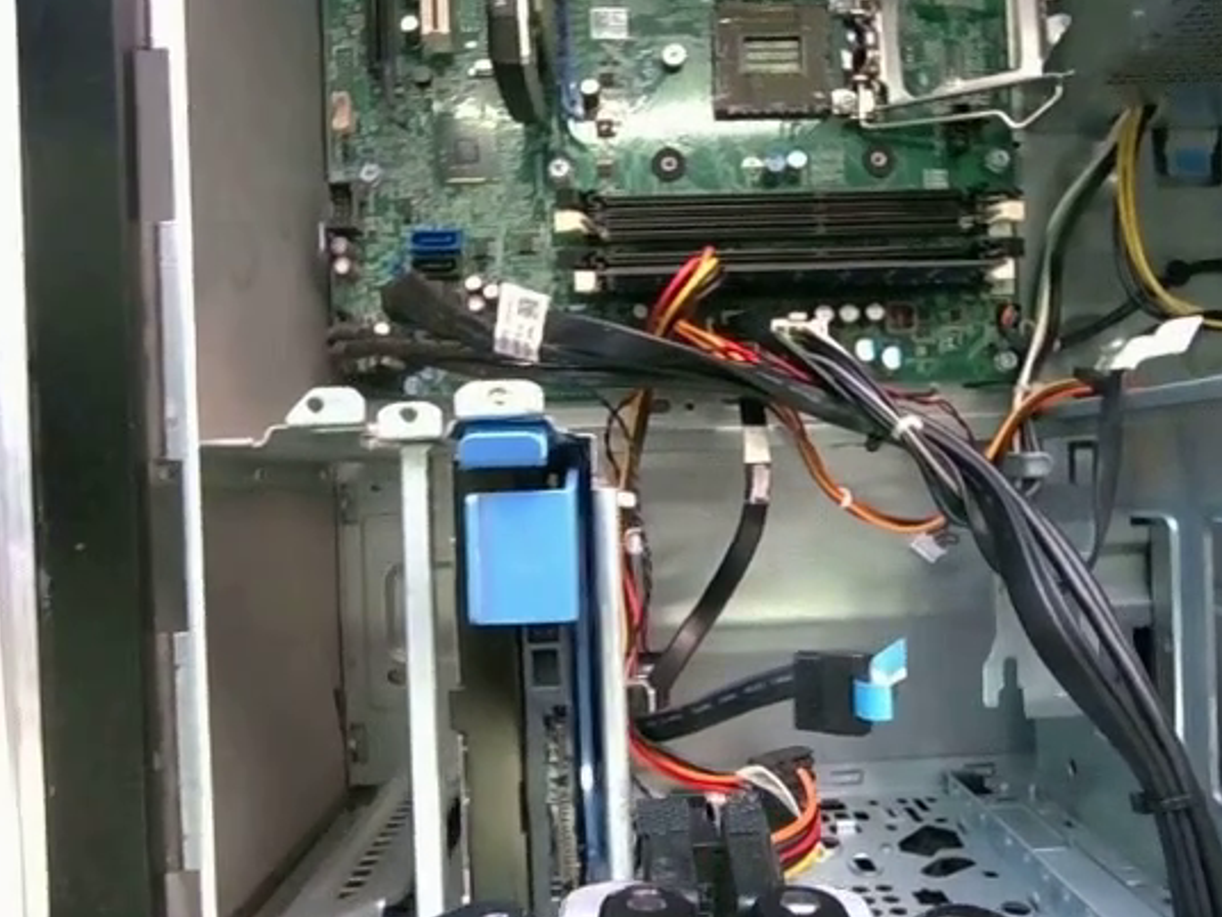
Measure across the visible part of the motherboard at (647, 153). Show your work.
Real size ≈ 24.3 cm
Edge pixels: (329, 153), (1015, 153)
Apparent size = 1015 - 329 = 686 px
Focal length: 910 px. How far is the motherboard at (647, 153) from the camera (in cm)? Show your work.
Distance from the camera = focal length × real size / apparent size = 910 × 24.3 / 686 = 32.2 cm
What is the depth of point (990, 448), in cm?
30.3
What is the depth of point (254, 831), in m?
0.232
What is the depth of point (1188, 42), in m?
0.266
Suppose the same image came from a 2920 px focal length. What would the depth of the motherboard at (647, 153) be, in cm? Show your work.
Distance from the camera = focal length × real size / apparent size = 2920 × 24.3 / 686 = 103.4 cm
